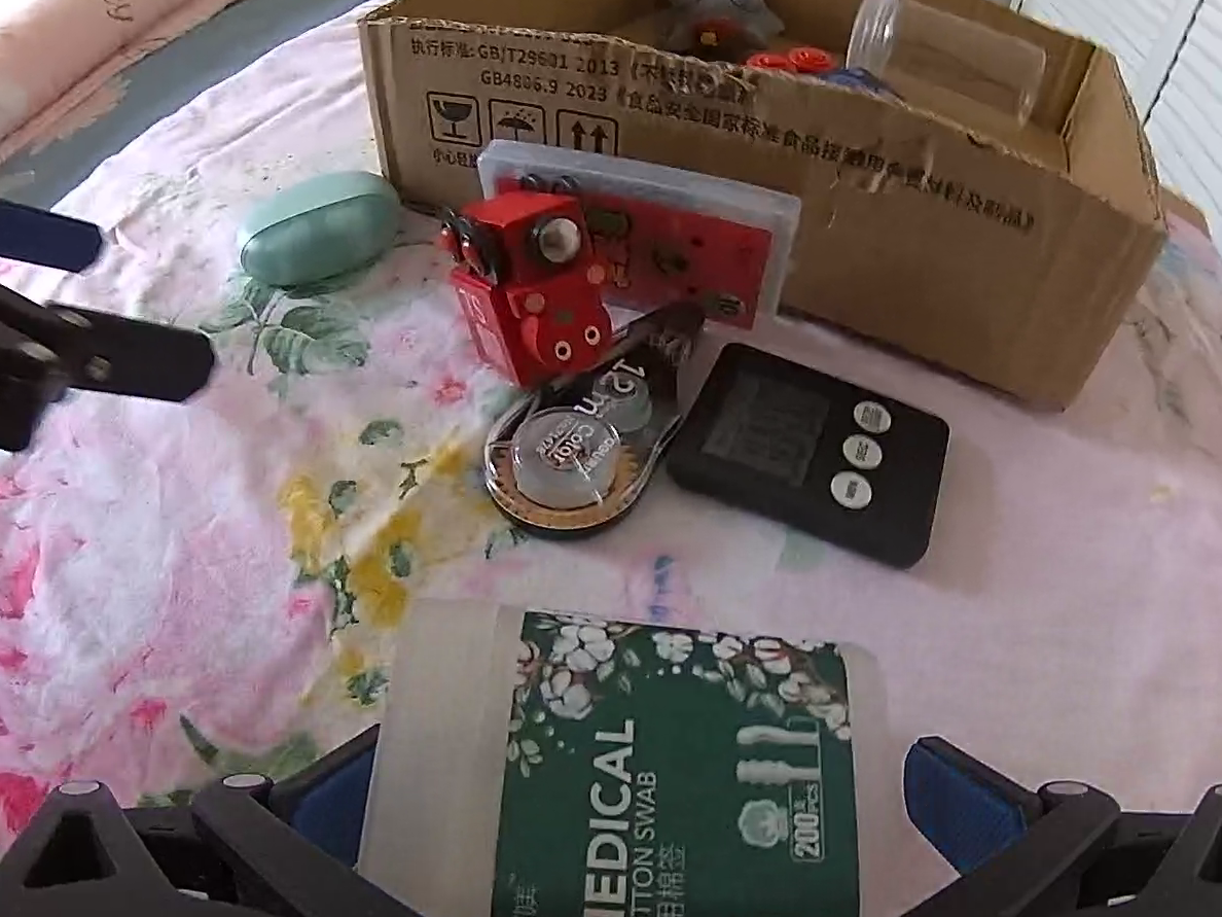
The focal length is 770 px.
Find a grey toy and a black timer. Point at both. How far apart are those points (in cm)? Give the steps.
Grey toy: pixel (718, 10), depth ≈ 29.2 cm
Black timer: pixel (787, 443), depth ≈ 19.6 cm
Difference in the image plane ≈ 22.6 cm
Depth difference = 29.2 - 19.6 = 9.6 cm
Distance = √(difference in the image plane² + depth difference²) = √(22.6² + 9.6²) = 24.6 cm
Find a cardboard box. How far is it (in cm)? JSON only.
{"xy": [958, 238], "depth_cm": 18.3}
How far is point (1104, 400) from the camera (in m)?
0.23
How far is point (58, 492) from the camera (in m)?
0.18
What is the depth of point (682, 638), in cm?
11.9
